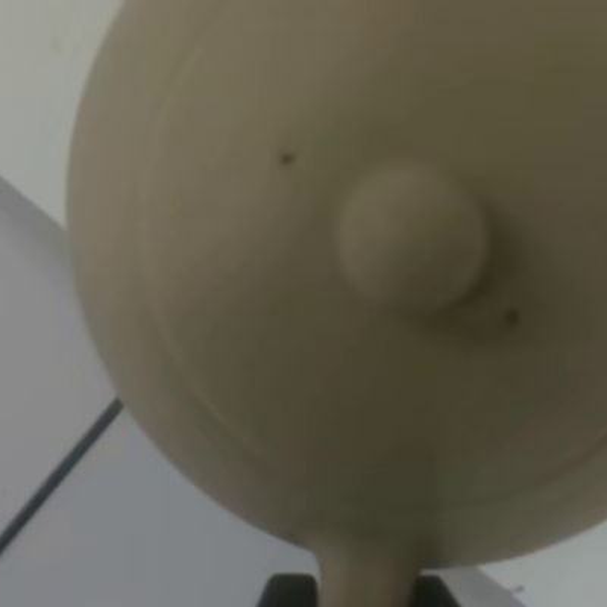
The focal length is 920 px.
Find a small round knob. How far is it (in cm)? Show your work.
Position in the image: (412, 234)
Edges: (413, 164), (413, 311)
Apparent span = 311 - 164 = 147 px
True span ~ 1.6 cm
Depth = focal length * true span / apparent span = 920 * 1.6 / 147 = 10.0 cm
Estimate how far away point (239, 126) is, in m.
0.10
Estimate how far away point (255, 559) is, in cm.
33.6
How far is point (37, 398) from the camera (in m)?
0.35
